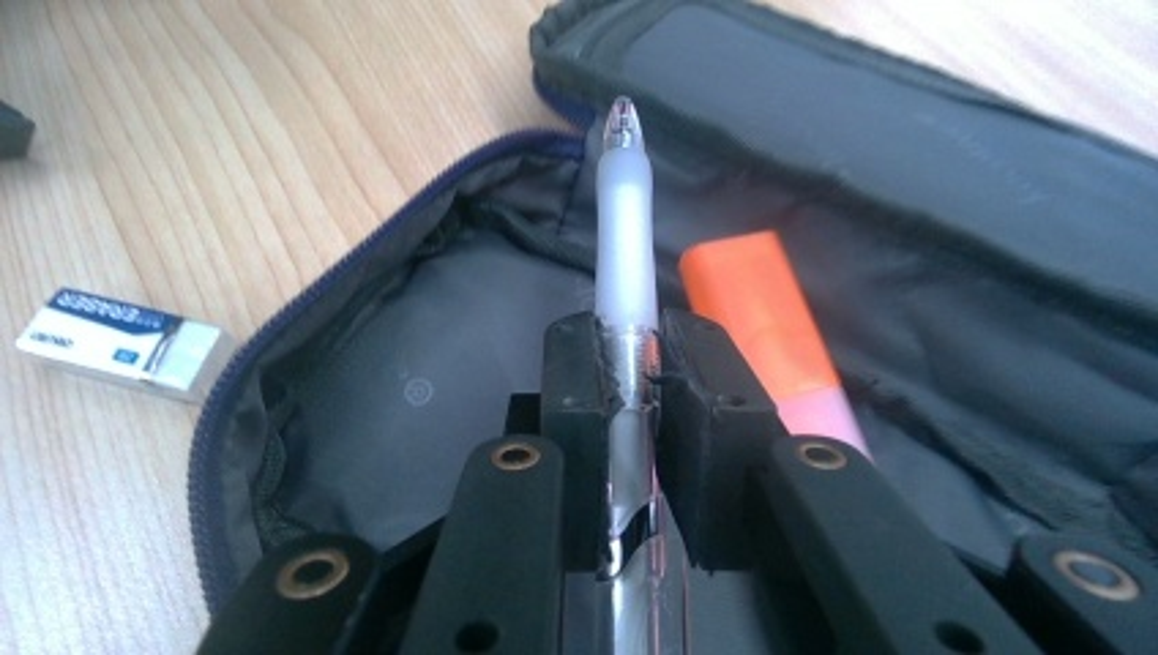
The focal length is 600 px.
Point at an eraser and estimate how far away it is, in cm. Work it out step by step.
Pixel: (129, 345)
Opposite edges: (115, 379), (135, 306)
Size in the image = sqrt((135 - 115)^2 + (379 - 306)^2) = 76 px
Physical size: about 1.8 cm
Depth = focal length * physical size / size in the image = 600 * 1.8 / 76 = 14.2 cm
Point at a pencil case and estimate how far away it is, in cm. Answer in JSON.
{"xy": [959, 214], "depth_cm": 13.7}
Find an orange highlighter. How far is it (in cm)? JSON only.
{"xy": [738, 277], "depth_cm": 13.4}
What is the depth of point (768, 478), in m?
0.068
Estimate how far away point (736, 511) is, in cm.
7.5
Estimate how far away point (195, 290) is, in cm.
15.8
